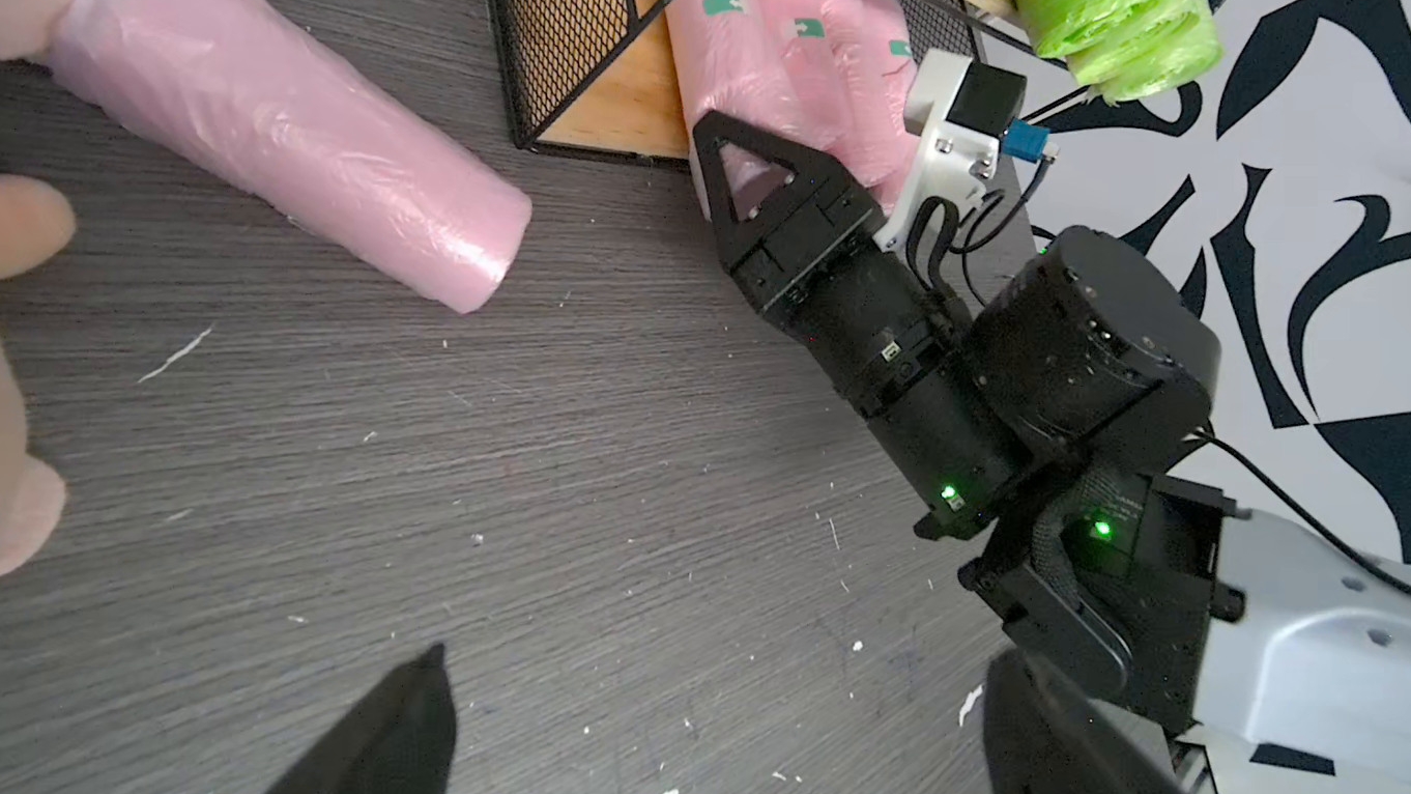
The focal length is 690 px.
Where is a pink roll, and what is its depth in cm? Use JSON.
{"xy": [173, 45], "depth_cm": 19.4}
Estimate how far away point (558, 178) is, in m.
0.33
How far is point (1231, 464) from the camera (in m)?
0.63
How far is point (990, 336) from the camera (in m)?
0.25
